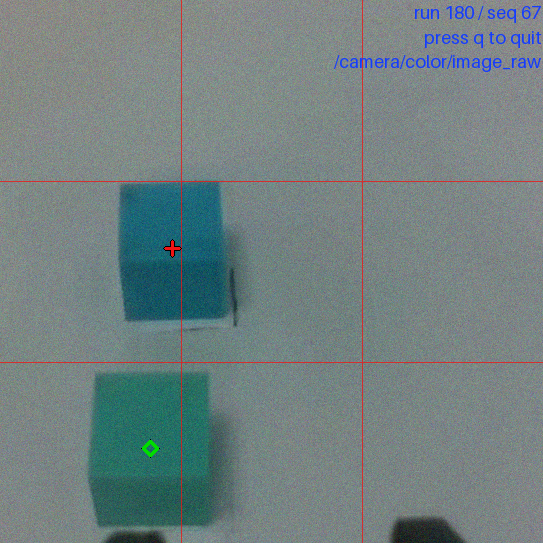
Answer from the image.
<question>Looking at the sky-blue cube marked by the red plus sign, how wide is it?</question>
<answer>4.1 centimetres</answer>
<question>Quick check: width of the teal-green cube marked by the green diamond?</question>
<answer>4.0 centimetres</answer>
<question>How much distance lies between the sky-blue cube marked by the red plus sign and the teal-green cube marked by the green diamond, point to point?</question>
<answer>8.5 centimetres</answer>
